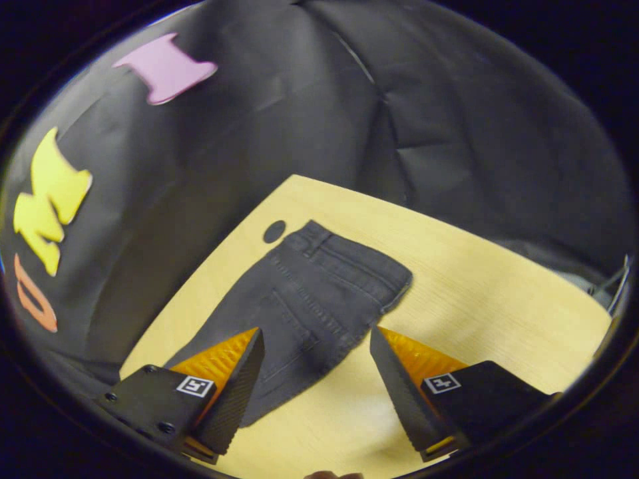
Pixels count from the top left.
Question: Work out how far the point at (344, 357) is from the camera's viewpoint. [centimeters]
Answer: 16.7

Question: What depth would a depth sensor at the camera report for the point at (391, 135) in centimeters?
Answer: 64.3

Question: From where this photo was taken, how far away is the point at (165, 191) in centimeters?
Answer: 36.3

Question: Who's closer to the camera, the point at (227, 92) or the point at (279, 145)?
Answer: point at (227, 92)

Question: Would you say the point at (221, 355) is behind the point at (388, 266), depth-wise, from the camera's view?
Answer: no

